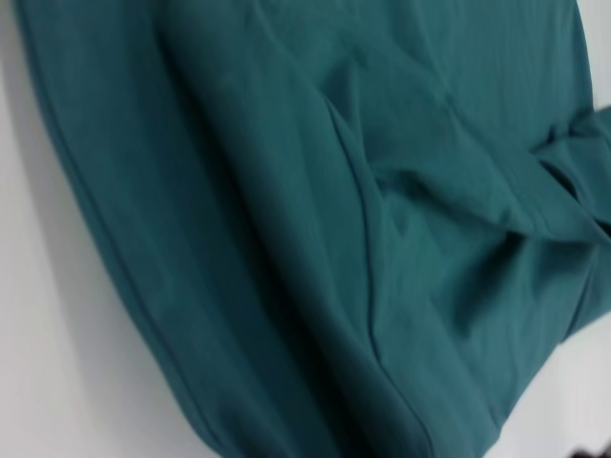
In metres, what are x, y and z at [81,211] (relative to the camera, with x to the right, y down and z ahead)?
(-0.071, -0.007, 0.191)

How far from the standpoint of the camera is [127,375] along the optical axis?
0.197 m

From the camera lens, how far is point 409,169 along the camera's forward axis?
31.6 centimetres

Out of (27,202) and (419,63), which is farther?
(419,63)

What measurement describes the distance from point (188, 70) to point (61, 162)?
2.25 inches

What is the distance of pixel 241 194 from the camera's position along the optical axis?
22.8 centimetres

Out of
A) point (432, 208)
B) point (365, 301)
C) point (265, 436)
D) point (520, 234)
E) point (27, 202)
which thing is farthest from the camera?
point (520, 234)

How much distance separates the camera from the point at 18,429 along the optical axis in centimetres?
17.1

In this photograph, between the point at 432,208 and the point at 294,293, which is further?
the point at 432,208

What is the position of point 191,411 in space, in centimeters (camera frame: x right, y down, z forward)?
(-3.9, 6.4, 21.0)

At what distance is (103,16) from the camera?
0.196m

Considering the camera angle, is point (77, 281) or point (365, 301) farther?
point (365, 301)

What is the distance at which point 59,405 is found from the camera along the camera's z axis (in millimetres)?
180

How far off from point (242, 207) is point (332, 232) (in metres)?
0.053

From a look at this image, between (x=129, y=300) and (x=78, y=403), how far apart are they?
35 millimetres

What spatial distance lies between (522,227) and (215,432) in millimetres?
263

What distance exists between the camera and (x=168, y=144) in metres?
0.209

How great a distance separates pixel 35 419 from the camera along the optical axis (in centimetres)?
17.4

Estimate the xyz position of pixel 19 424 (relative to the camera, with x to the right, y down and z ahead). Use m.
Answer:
(-0.081, 0.056, 0.171)

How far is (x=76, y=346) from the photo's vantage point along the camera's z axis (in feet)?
0.607

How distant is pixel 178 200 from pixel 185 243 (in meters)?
0.016

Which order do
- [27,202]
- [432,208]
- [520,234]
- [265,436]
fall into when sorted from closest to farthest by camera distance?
[27,202] → [265,436] → [432,208] → [520,234]

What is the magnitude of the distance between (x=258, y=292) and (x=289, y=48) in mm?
112
